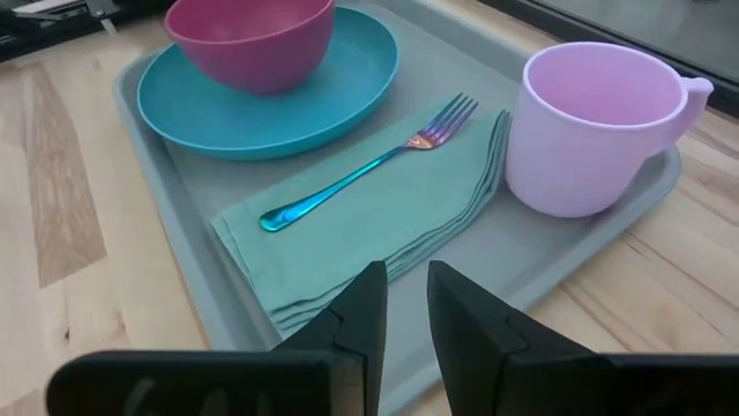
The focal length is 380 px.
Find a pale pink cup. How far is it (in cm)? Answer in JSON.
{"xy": [609, 105], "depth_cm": 25.0}
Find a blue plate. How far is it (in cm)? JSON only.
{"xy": [229, 125], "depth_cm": 35.5}
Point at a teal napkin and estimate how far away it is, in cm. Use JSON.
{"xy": [390, 218], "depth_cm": 28.0}
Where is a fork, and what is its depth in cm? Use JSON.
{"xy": [432, 136], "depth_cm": 32.6}
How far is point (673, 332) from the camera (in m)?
0.217
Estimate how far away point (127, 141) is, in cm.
36.3
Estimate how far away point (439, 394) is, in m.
0.204
